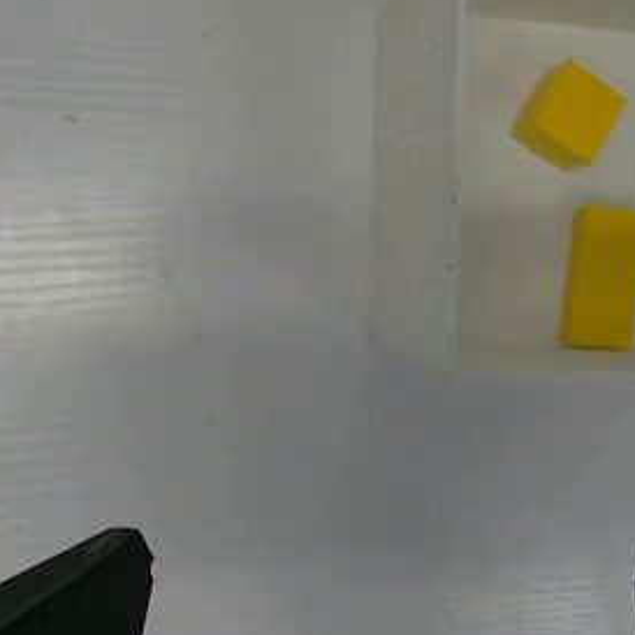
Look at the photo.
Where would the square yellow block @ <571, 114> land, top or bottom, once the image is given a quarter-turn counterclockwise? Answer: top
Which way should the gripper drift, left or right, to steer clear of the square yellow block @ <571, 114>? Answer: left
